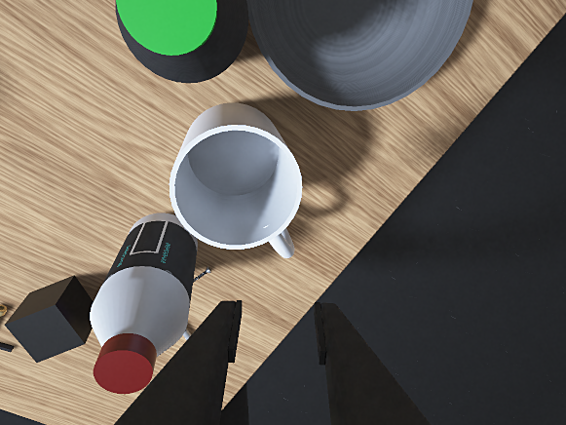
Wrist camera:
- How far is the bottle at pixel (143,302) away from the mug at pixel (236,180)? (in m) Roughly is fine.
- My estimate is 0.13 meters.
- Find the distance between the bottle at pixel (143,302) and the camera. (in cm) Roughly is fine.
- The camera is 23 centimeters from the bottle at pixel (143,302).
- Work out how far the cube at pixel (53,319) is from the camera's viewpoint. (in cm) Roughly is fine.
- Its depth is about 31 centimeters.
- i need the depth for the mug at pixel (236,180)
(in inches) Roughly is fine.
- Looks like 13 inches.
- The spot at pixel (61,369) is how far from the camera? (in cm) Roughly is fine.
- 38 centimeters or so.
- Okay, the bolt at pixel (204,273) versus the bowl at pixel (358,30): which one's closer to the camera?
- That's the bowl.
